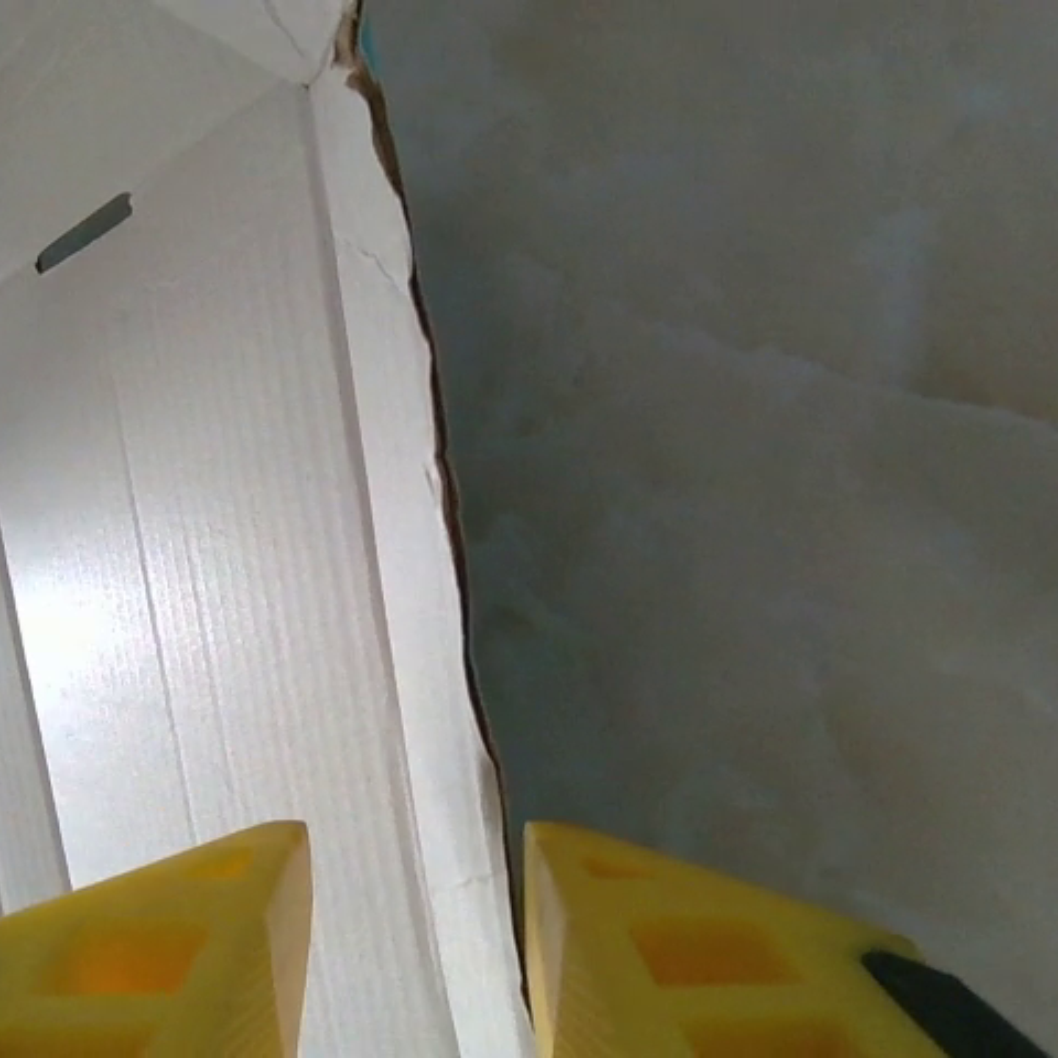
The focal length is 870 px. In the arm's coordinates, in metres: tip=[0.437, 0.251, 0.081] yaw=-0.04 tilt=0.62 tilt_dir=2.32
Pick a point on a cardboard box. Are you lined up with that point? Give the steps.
Cardboard box: pixel (82, 563)
Where the gripper would land, going straight down: (590, 725)
Error right in the picture: about -0.054 m
Error up in the picture: about 0.031 m
Picture right, in the arm's axes = (cos(yaw), sin(yaw)) = (cos(-0.04), sin(-0.04)) = (0.999, -0.040)
Picture up, in the arm's axes = (-sin(yaw), cos(yaw)) = (0.040, 0.999)
Move = error right * picture right + error up * picture up = -0.054 * (0.999, -0.040) + 0.031 * (0.040, 0.999) = (-0.053, 0.033) m
New position = tip + move = (0.437, 0.251) + (-0.053, 0.033) = (0.384, 0.284) m
Distance to move = sqrt((-0.053)^2 + 0.033^2) = 0.062 m
Lined up (within 0.02 m)? 0.062 >= 0.02, so no
